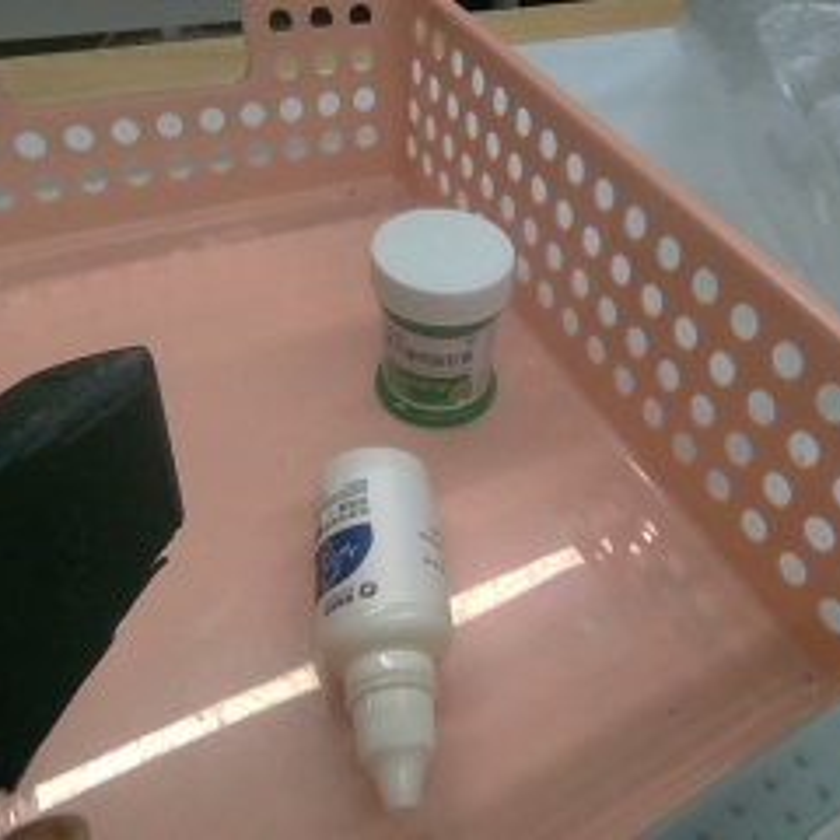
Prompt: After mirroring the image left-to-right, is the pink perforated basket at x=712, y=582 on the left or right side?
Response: left

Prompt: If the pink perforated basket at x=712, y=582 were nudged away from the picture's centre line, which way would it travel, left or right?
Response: right

